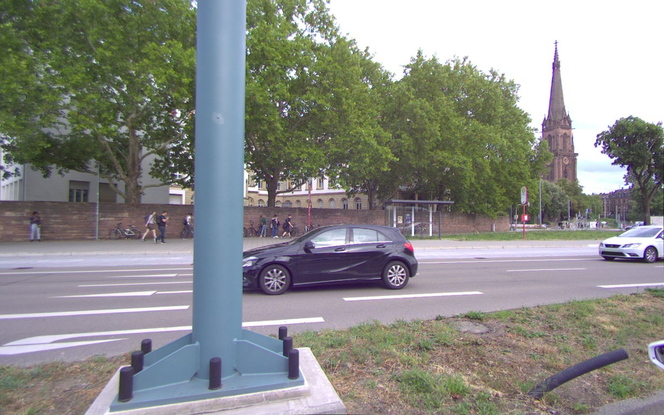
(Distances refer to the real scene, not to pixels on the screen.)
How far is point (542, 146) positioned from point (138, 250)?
48385 millimetres

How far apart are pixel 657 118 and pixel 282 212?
117 ft

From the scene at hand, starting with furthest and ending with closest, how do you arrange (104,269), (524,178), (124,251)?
1. (524,178)
2. (124,251)
3. (104,269)

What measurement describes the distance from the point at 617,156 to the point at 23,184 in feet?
168

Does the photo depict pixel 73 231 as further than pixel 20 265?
Yes

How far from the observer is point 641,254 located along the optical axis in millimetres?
13860

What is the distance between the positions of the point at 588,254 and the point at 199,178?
19002mm

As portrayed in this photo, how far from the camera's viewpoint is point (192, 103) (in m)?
2.19

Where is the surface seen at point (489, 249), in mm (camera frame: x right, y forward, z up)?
(8074, 17779, -1998)

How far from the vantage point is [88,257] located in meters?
13.9

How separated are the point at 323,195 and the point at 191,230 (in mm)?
60644

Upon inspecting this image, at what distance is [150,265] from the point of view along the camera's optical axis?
463 inches

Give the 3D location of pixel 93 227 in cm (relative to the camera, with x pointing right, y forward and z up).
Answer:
(-1461, 2064, -100)

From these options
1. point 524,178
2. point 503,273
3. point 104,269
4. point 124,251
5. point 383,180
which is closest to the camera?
point 503,273

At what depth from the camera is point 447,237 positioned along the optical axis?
2284cm

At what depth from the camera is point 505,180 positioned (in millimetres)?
46014

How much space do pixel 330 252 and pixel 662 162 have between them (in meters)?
39.7

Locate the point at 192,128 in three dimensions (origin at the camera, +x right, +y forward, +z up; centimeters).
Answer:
(-90, 217, 50)

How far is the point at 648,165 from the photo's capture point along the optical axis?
32.6 meters

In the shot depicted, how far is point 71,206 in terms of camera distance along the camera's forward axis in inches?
795

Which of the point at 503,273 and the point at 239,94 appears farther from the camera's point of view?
the point at 503,273

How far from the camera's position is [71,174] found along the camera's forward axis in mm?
27472

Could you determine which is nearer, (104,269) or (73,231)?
(104,269)
